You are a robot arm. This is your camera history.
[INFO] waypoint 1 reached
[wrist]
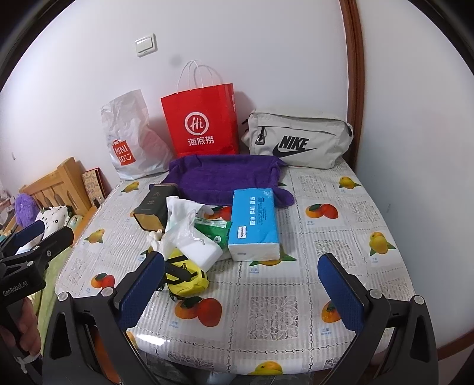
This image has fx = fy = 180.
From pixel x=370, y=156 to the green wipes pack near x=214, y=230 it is 0.65 metres.
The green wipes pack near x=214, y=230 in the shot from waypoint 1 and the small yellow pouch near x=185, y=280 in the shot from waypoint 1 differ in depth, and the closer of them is the small yellow pouch.
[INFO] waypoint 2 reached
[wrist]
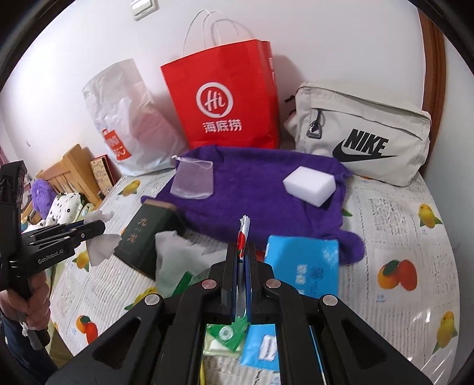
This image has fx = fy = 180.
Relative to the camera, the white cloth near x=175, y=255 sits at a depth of 0.23 metres.
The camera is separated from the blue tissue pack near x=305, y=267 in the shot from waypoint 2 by 0.18 metres.
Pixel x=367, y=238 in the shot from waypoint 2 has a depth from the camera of 0.24 metres.
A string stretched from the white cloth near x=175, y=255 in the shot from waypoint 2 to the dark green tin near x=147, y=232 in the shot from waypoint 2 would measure 0.06 metres.
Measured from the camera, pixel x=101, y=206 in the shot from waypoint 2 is 0.43 metres away.
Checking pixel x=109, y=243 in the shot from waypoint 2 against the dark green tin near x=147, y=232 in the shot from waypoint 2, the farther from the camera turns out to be the dark green tin near x=147, y=232 in the shot from waypoint 2.
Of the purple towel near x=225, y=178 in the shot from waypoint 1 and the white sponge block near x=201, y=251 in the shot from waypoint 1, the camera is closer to the white sponge block.
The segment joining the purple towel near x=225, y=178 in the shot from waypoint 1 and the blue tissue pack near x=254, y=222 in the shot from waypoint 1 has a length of 0.26 metres.
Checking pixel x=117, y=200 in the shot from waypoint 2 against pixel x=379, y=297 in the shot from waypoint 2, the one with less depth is pixel x=379, y=297 in the shot from waypoint 2.
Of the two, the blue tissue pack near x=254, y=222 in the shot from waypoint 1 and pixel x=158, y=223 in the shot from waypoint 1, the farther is pixel x=158, y=223 in the shot from waypoint 1.
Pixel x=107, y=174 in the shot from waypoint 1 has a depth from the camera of 0.81 metres.
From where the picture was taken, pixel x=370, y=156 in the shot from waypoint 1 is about 0.57 metres away.
